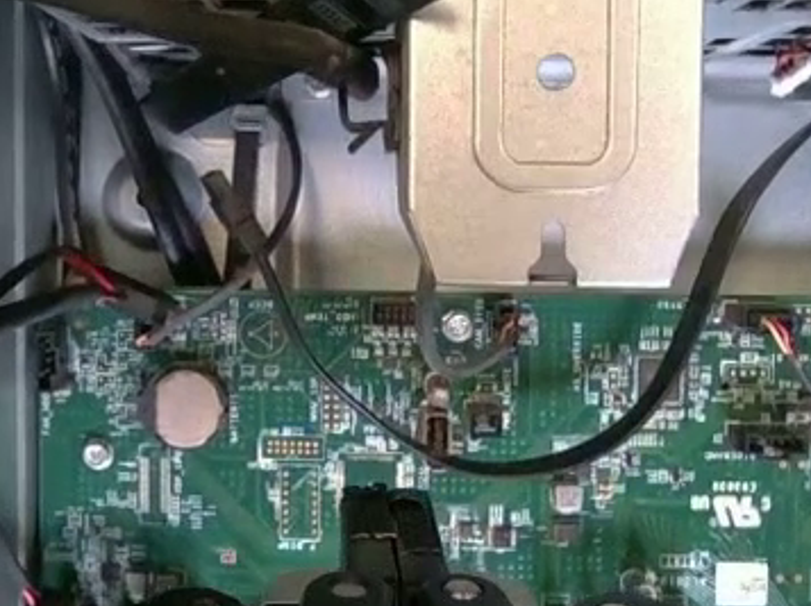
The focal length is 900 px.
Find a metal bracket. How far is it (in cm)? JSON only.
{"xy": [553, 94], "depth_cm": 14.7}
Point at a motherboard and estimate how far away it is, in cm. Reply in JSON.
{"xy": [201, 457], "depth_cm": 23.6}
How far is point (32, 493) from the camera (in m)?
0.237
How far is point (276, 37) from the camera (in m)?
0.145
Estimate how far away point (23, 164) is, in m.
0.231
